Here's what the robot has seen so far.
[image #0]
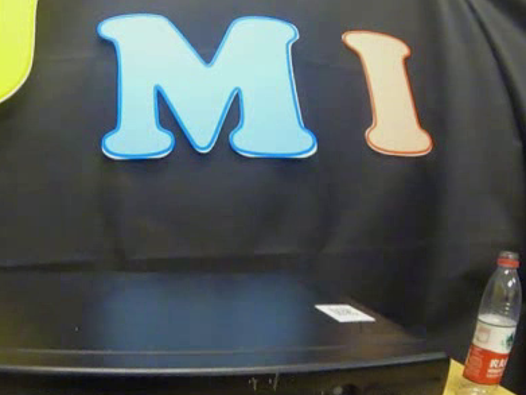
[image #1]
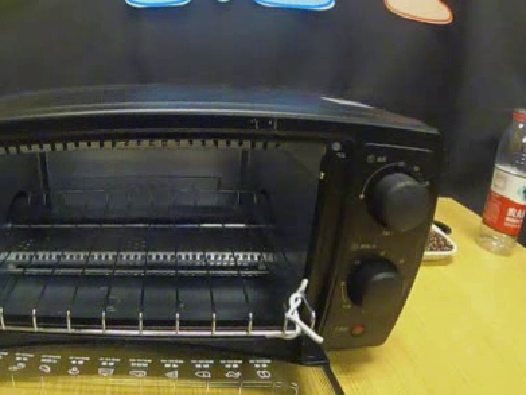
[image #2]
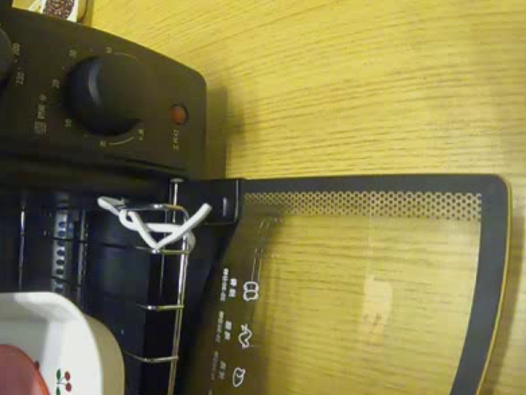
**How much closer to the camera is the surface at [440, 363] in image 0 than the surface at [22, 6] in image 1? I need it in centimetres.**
36.6

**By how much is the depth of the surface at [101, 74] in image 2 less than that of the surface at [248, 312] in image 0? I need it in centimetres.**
12.8

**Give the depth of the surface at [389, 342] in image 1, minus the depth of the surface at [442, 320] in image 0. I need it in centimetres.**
-53.2

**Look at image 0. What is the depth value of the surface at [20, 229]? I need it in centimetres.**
57.5

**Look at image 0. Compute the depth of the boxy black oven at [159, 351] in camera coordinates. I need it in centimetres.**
19.6

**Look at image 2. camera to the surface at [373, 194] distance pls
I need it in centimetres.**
17.5

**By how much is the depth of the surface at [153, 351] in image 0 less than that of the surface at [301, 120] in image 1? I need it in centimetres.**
3.5

